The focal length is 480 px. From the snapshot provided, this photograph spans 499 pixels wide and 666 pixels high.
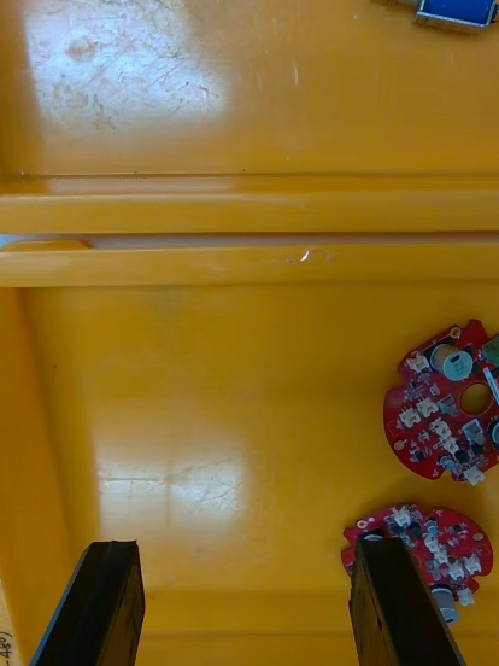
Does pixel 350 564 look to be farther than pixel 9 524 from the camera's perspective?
Yes

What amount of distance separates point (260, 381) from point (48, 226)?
140mm

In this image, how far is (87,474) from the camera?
29.6 cm

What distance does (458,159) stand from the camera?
0.229 m

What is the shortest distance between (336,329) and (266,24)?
151mm

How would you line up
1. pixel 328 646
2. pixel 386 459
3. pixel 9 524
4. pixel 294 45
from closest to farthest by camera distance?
pixel 294 45, pixel 9 524, pixel 386 459, pixel 328 646

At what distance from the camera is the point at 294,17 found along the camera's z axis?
210mm

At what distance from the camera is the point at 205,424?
0.280m

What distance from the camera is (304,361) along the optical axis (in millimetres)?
265

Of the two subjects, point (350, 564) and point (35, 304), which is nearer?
point (35, 304)

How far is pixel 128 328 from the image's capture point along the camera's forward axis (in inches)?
10.29

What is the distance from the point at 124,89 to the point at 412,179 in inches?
5.65

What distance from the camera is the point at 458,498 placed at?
11.60 inches

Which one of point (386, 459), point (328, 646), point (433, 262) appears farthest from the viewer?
point (328, 646)

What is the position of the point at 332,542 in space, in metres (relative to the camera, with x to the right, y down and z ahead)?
(0.054, 0.136, 0.308)

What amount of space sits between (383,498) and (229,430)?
0.107m

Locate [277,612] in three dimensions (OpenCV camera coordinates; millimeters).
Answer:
(20, 196, 330)

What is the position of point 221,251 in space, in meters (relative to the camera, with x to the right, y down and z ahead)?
(-0.011, -0.031, 0.182)

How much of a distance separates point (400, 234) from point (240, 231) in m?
0.061

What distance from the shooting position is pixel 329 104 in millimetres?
222

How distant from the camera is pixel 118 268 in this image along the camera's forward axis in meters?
0.185

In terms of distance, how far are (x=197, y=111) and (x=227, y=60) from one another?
0.086 ft

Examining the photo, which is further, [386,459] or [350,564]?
[350,564]
